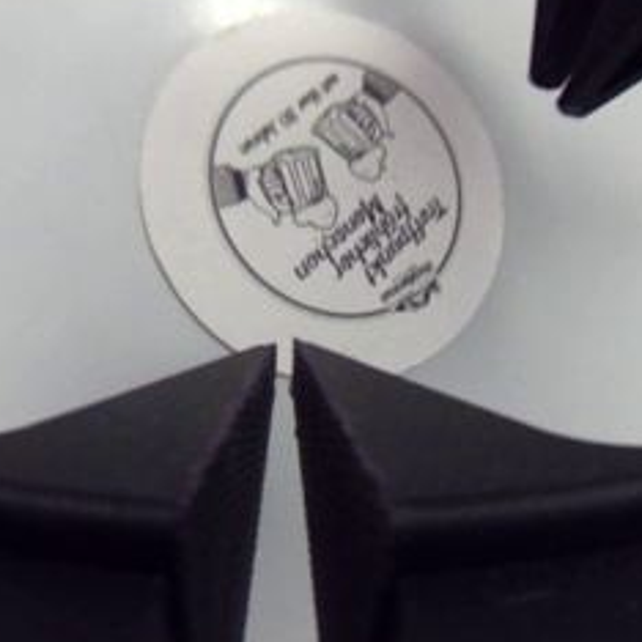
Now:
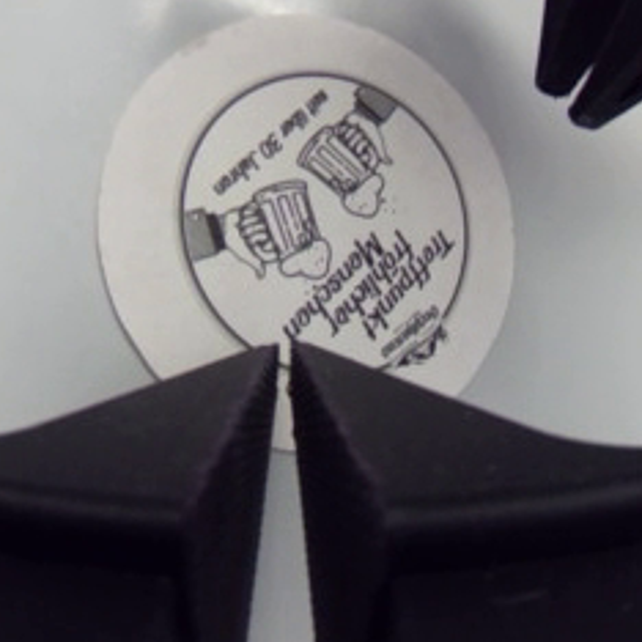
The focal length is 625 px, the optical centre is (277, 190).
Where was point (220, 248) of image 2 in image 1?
[243, 198]
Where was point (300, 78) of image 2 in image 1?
[316, 61]
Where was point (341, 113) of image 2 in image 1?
[350, 93]
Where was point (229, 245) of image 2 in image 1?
[250, 196]
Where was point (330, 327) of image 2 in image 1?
[335, 272]
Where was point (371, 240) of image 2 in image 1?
[374, 200]
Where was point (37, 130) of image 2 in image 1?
[89, 95]
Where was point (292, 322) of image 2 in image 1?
[302, 264]
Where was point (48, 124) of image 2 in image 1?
[99, 91]
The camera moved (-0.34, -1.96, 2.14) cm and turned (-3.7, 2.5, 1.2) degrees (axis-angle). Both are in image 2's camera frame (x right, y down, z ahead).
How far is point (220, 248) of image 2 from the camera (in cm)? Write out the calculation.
In image 1: (243, 198)
Lens distortion: small
With the camera's turn undone = (243, 198) rotated by (3.7, -2.5, -1.2) degrees = (215, 159)
Disparity in y = 159 − 248 = -89 px
Pixels from centre = 159 − 190 = -31 px
Depth = (focal length × move down − pixels from centre × move ahead) / disparity = (625 × (-1.96) − (-31) × 2.14) / (-89) = (-1225 − (-66.34)) / (-89) = -1158.66 / (-89) = 13.0 cm
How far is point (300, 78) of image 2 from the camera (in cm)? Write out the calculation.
In image 1: (316, 61)
Lens distortion: small
With the camera's turn undone = (316, 61) rotated by (3.7, -2.5, -1.2) degrees = (286, 18)
Disparity in y = 18 − 78 = -60 px
Pixels from centre = 18 − 190 = -172 px
Depth = (focal length × move down − pixels from centre × move ahead) / disparity = (625 × (-1.96) − (-172) × 2.14) / (-60) = (-1225 − (-368.08)) / (-60) = -856.92 / (-60) = 14.3 cm
